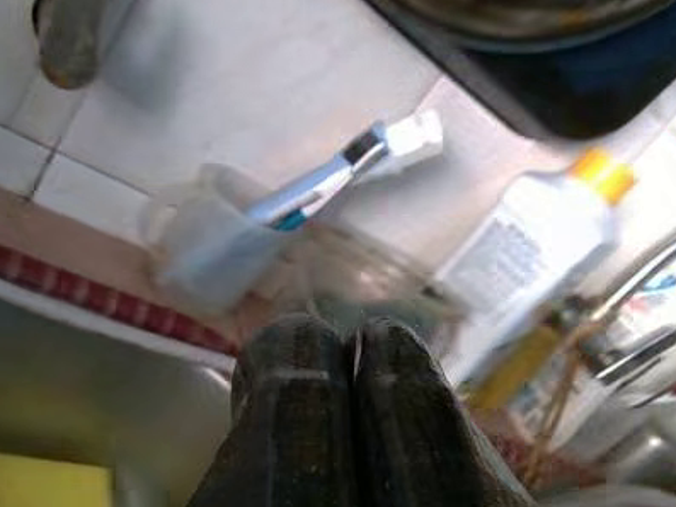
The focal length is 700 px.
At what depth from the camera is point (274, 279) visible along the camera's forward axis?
43.5cm

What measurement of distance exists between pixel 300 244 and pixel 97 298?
0.126 meters

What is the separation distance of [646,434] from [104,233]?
1.840ft

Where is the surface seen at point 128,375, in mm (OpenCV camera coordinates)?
(-128, 74, 403)

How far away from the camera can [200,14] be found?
399 mm

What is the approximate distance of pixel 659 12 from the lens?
434 millimetres

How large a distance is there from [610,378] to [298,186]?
1.096 ft

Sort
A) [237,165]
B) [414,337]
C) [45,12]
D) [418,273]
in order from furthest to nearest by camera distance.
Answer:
[418,273]
[237,165]
[45,12]
[414,337]

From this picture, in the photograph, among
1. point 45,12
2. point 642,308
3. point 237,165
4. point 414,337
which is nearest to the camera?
point 414,337

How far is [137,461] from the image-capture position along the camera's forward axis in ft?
1.437

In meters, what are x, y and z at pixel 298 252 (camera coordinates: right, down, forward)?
(-0.025, 0.000, 0.422)

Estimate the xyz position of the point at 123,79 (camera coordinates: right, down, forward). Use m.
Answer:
(-0.128, -0.103, 0.404)

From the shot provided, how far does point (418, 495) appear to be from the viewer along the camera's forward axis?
2.44 inches

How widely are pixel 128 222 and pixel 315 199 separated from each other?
135 millimetres

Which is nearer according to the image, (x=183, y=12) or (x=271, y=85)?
(x=183, y=12)

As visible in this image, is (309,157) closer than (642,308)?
Yes

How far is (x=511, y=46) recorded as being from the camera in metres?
0.411

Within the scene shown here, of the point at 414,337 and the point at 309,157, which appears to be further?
the point at 309,157

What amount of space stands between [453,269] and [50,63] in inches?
11.75

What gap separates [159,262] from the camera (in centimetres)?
42.4

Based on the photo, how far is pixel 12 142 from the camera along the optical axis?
40.1 centimetres

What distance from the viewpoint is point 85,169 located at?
0.425 meters

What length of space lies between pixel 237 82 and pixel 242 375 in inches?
14.31
